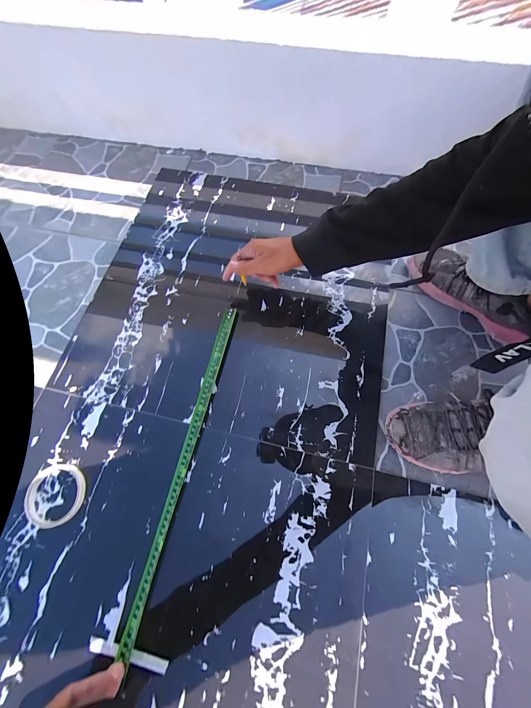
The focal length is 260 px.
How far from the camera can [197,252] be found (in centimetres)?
58.1

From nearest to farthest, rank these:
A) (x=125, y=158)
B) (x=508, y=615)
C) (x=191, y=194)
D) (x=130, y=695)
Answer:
(x=130, y=695) → (x=508, y=615) → (x=191, y=194) → (x=125, y=158)

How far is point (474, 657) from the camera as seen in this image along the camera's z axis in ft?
1.136

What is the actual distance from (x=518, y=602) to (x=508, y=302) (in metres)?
0.440

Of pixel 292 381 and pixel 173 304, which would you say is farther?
pixel 173 304

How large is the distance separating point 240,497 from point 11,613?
34.3cm

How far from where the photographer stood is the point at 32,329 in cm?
53.6

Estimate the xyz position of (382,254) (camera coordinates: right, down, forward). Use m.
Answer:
(0.174, -0.149, 0.392)

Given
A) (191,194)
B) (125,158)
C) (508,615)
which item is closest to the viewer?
(508,615)

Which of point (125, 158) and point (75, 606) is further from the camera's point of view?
point (125, 158)

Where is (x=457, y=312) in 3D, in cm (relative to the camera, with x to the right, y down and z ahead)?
(39.1, -8.5, 53.2)

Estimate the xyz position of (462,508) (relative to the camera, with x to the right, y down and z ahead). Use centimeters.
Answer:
(30.1, 23.6, 40.1)

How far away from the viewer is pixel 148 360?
49.5 centimetres

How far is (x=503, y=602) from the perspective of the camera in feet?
1.194

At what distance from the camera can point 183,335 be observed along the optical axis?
1.695 ft

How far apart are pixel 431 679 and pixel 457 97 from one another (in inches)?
35.51

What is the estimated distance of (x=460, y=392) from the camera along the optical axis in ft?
1.538

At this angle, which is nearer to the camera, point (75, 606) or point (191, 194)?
point (75, 606)

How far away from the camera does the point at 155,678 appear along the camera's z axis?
332 millimetres

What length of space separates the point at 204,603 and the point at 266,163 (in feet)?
2.964

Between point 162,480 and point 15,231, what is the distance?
0.692m

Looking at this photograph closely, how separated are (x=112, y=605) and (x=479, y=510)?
0.553 meters

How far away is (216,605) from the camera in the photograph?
364 millimetres
